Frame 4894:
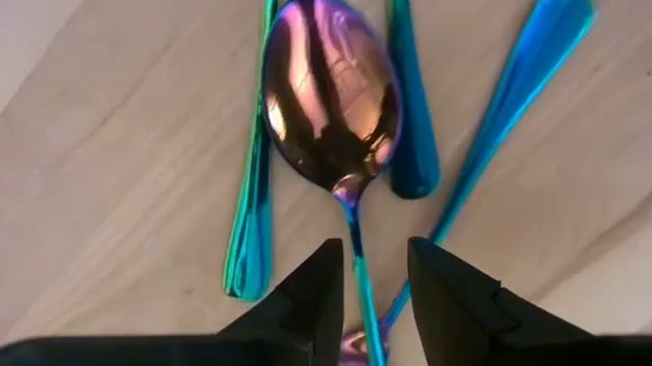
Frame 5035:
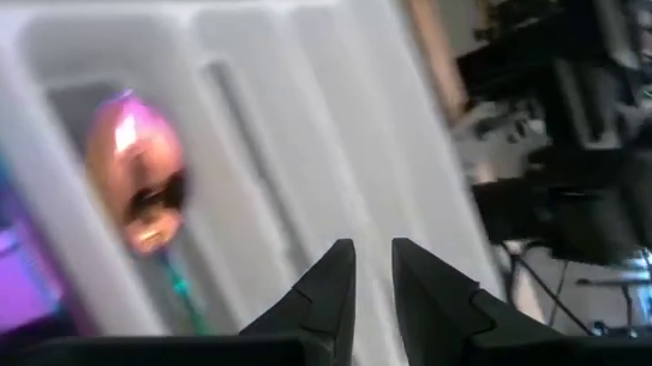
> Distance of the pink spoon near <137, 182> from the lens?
about 14.9 centimetres
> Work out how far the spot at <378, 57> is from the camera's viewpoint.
about 25.8 centimetres
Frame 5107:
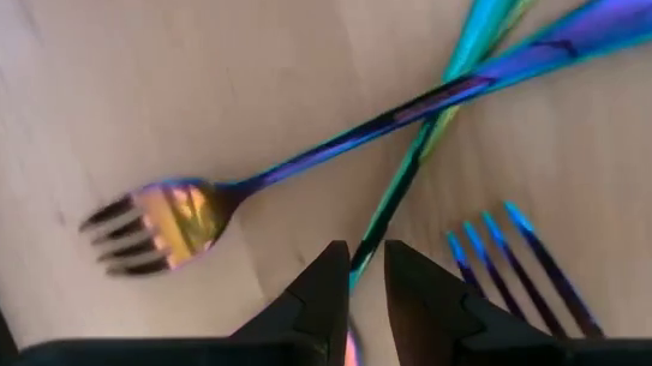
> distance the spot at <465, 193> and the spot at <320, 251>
about 4.6 centimetres
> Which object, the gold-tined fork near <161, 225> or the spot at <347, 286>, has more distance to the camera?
the gold-tined fork near <161, 225>
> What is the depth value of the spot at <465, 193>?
about 10.6 centimetres
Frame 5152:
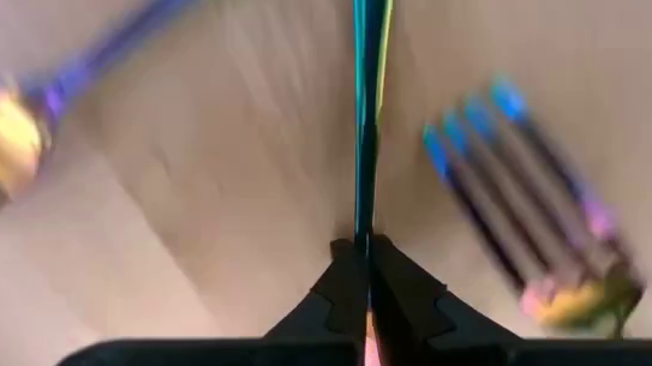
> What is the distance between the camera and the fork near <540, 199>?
about 9.2 centimetres
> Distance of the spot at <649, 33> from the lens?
about 7.5 centimetres
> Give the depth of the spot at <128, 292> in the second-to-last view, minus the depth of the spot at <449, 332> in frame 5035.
7.6 centimetres
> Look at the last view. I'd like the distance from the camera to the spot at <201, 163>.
about 10.0 centimetres
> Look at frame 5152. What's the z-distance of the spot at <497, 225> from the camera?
about 9.7 centimetres
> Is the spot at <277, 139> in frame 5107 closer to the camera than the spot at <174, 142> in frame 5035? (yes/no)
yes
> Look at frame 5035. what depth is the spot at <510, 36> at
about 74.6 centimetres
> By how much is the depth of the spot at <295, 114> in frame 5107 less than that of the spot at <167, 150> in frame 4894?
2.7 centimetres
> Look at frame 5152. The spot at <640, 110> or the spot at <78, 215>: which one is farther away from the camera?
the spot at <78, 215>
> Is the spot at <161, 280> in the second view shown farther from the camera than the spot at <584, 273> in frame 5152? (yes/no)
yes
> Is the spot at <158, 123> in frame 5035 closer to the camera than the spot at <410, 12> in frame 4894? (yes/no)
no
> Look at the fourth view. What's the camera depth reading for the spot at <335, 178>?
about 9.7 centimetres
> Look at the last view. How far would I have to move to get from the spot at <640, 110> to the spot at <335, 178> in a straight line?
about 6.9 centimetres
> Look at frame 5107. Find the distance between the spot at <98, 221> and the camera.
about 12.8 centimetres
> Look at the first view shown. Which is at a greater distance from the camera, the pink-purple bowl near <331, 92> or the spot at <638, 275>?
the spot at <638, 275>
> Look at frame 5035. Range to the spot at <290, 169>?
about 22.0 centimetres
